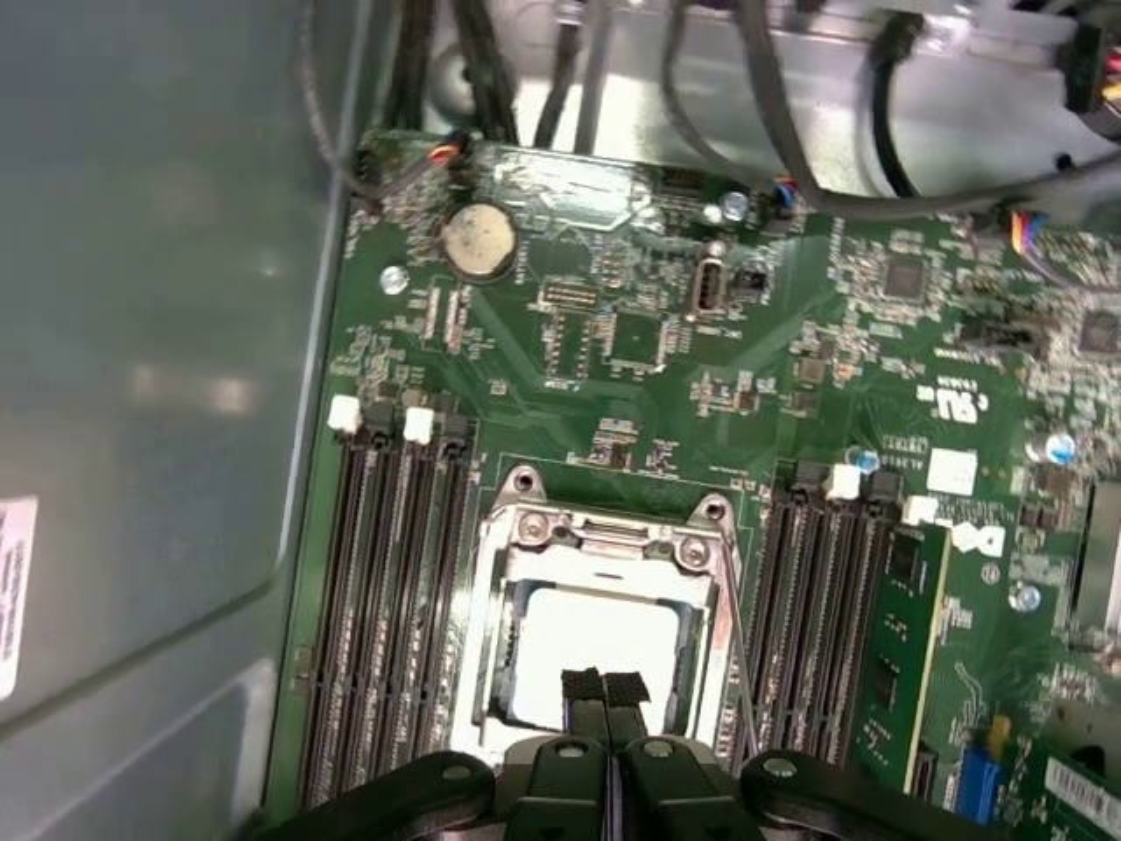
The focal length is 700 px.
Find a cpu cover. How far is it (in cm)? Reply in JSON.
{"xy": [605, 549], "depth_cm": 19.5}
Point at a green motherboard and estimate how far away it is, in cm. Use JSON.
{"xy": [613, 335], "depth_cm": 20.1}
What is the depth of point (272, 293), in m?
0.17
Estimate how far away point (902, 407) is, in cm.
19.9
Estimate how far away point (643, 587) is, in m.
0.19
